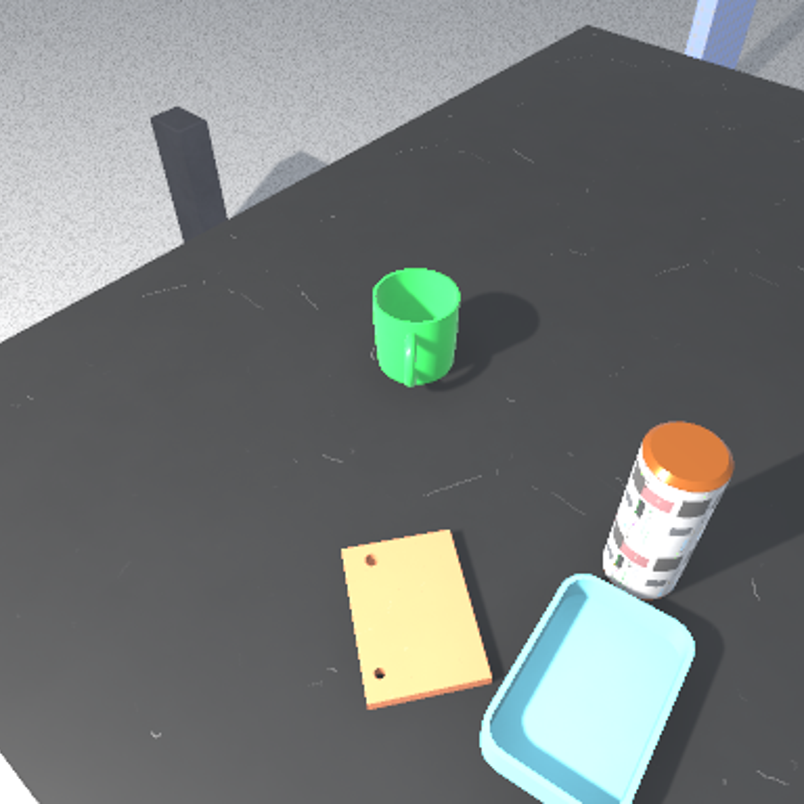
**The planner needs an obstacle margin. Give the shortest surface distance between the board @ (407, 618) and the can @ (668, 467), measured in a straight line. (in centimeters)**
about 10.0 centimeters

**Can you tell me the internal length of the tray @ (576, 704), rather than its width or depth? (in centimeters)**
about 12.9 centimeters

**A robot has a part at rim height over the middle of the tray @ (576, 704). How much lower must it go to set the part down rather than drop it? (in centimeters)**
about 2.1 centimeters

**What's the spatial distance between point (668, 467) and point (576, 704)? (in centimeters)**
about 16.2 centimeters

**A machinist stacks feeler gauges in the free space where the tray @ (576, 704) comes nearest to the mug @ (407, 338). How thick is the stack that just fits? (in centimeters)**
about 20.6 centimeters

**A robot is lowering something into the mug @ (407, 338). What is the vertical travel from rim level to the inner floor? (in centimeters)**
about 6.7 centimeters

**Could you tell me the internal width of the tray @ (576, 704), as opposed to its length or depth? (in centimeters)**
about 8.3 centimeters

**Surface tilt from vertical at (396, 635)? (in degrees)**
about 90°

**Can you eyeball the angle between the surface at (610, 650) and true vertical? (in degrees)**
about 90°

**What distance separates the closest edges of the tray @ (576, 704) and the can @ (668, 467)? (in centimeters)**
about 1.2 centimeters

